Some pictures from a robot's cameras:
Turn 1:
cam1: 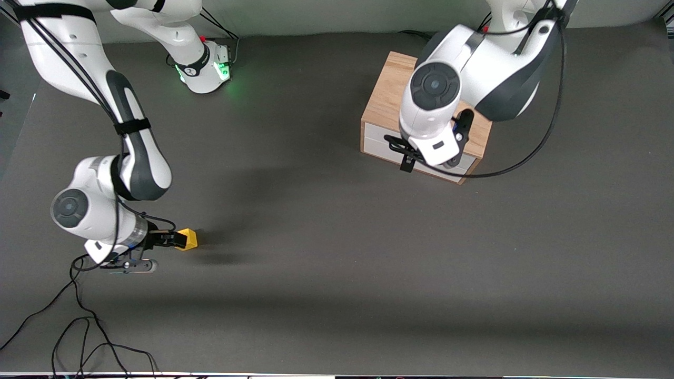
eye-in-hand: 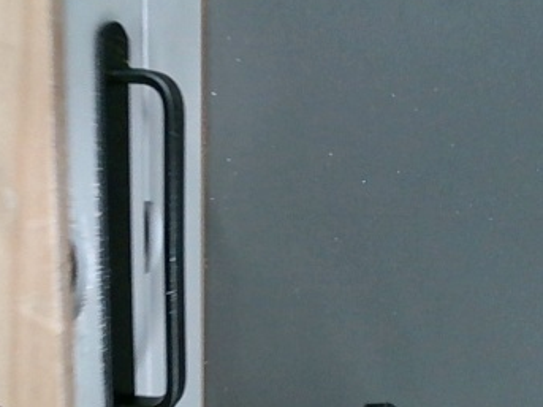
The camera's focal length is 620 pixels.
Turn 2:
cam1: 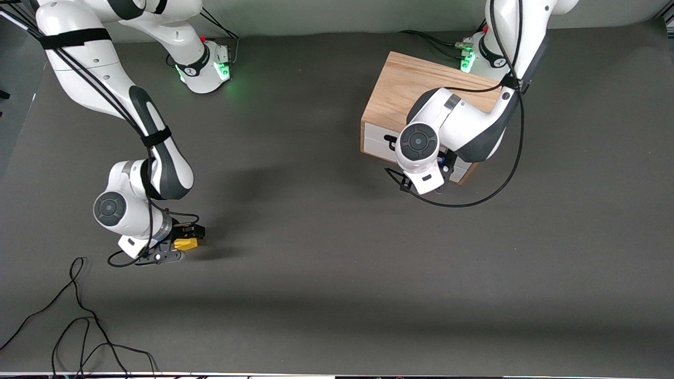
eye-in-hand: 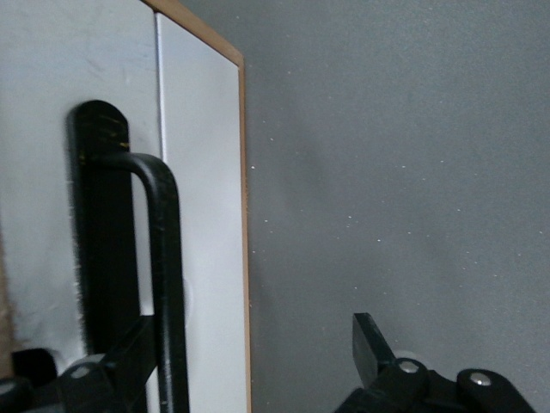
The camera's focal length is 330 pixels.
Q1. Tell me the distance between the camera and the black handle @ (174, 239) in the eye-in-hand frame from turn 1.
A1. I'd say 27.8 cm.

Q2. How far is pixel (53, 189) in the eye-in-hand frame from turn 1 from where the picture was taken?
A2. Estimated at 23.0 cm.

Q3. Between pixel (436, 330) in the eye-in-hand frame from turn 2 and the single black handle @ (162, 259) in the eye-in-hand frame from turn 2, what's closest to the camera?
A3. The single black handle @ (162, 259) in the eye-in-hand frame from turn 2 is nearer the lens.

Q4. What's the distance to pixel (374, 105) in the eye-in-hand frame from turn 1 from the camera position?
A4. It's about 41.3 cm away.

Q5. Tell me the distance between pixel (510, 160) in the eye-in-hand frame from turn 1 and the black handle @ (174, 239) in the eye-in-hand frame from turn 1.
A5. It comes to 23.7 cm.

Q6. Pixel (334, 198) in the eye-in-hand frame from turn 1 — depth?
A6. Estimated at 42.6 cm.

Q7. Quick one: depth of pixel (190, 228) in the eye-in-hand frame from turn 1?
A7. 40.5 cm from the camera.

